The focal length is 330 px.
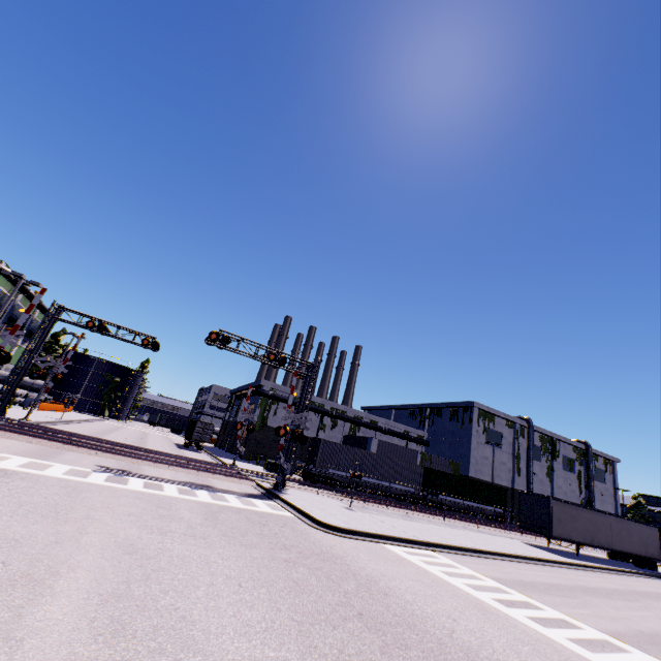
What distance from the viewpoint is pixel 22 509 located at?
7.78 meters

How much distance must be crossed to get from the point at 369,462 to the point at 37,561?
96.4ft

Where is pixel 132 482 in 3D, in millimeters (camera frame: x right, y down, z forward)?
(-8229, 6338, 13750)

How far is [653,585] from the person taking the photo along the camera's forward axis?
2173cm

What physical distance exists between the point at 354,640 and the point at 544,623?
6775 millimetres

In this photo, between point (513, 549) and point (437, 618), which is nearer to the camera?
point (437, 618)

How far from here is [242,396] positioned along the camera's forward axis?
5122cm

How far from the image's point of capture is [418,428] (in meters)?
60.2

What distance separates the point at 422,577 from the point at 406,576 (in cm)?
72

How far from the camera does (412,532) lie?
55.7 feet

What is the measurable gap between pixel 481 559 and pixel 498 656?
1142 cm

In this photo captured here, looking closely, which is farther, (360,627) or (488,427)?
(488,427)

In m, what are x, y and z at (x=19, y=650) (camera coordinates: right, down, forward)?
(-3.44, 3.53, 3.65)

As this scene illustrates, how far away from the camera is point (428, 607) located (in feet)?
25.9

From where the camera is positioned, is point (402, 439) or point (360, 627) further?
point (402, 439)

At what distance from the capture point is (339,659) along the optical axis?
4.94m

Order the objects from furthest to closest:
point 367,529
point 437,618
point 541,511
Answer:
point 541,511 > point 367,529 > point 437,618

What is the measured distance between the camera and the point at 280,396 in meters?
46.3

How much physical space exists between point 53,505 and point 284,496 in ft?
39.9

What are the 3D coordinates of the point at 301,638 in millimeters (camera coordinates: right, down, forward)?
(-467, 4886, 5238)

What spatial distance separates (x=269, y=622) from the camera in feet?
18.0

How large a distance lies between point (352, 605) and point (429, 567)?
20.7ft

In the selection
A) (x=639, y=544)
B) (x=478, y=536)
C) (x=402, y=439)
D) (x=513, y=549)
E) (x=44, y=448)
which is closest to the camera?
(x=44, y=448)
